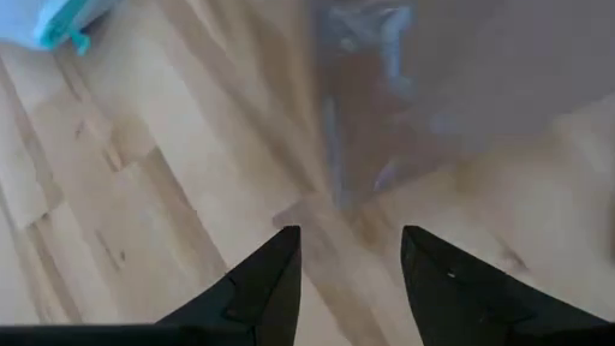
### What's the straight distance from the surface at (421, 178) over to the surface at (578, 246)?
About 11.8 cm

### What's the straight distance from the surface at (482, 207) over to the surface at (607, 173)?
About 9.5 cm

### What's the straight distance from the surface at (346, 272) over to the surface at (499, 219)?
About 11.7 cm

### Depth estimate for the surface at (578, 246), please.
About 26.4 cm

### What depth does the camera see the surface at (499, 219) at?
About 27.7 cm

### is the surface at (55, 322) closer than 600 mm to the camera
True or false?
True

